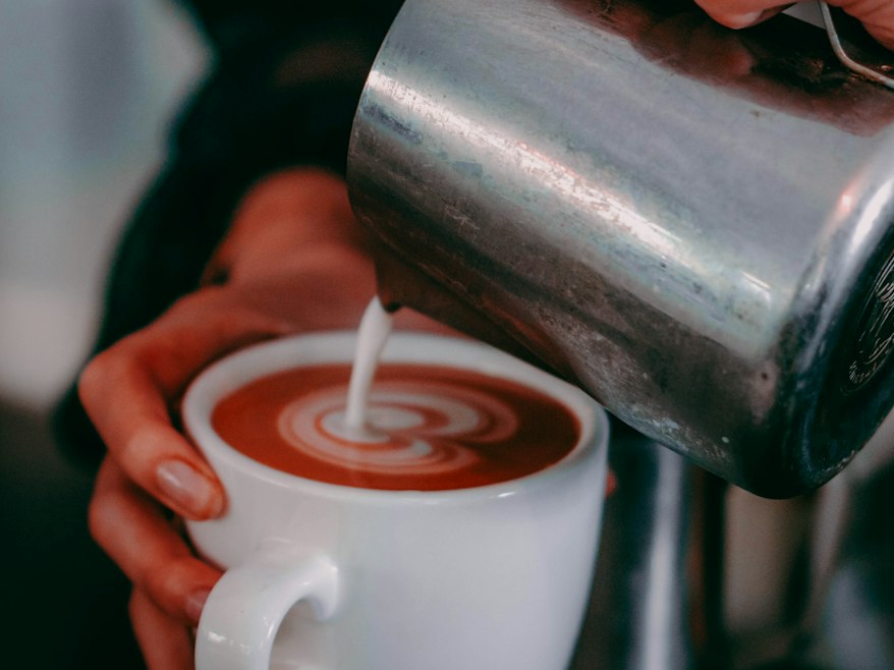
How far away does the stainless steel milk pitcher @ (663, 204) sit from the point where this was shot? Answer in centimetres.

I'd say 30.1cm.

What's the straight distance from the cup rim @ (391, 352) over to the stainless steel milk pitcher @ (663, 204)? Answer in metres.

0.162m or so.

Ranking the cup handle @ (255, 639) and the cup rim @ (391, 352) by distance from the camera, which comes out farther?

The cup rim is further.

